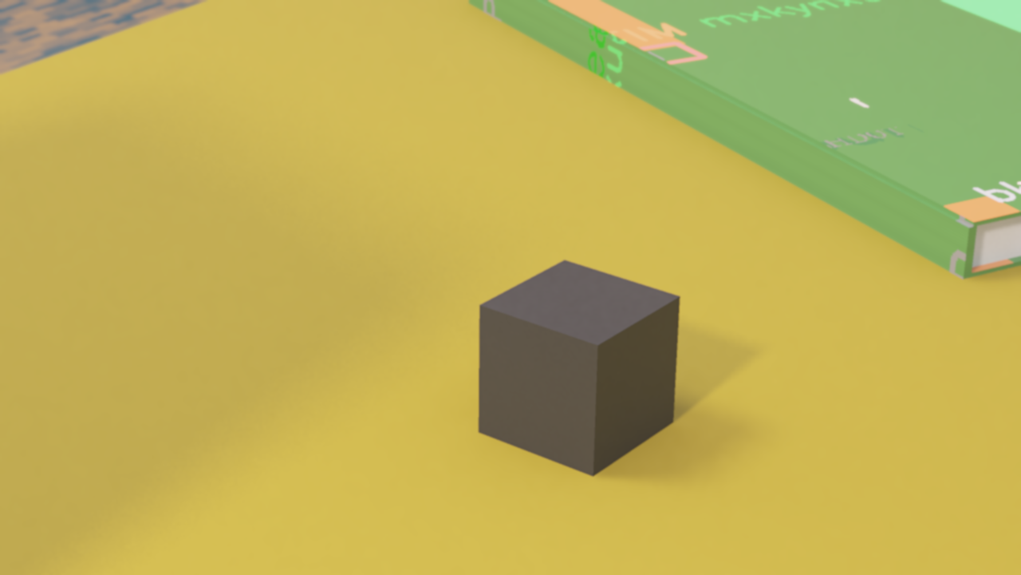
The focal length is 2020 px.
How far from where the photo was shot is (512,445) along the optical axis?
32.8 centimetres

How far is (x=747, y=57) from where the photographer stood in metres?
0.476

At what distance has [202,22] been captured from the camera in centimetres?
53.5

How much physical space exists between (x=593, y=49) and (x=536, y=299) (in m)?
0.185

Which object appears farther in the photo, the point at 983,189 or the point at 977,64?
the point at 977,64

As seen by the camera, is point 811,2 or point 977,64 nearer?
point 977,64

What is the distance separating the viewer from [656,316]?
32.2cm

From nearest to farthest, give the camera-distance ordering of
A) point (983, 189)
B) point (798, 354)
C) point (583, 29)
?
point (798, 354), point (983, 189), point (583, 29)

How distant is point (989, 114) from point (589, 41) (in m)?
0.106

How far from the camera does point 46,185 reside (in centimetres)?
42.8

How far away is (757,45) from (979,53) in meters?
0.053

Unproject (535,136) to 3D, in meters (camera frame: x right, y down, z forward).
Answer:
(0.006, -0.034, 0.459)

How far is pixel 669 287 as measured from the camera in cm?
38.5

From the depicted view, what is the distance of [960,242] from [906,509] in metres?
0.092

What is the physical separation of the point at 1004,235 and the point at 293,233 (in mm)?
141

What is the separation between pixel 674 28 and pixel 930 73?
6.5 cm

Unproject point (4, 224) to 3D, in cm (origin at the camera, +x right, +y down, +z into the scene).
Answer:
(-10.2, -1.3, 40.9)

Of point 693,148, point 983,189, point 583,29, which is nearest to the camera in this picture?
point 983,189

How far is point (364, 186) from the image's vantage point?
431mm

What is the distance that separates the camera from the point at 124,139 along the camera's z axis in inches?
17.89

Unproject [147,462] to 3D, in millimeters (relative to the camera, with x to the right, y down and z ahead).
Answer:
(-58, 28, 322)

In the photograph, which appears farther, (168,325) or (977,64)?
(977,64)

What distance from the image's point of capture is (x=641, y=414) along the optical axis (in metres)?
0.327
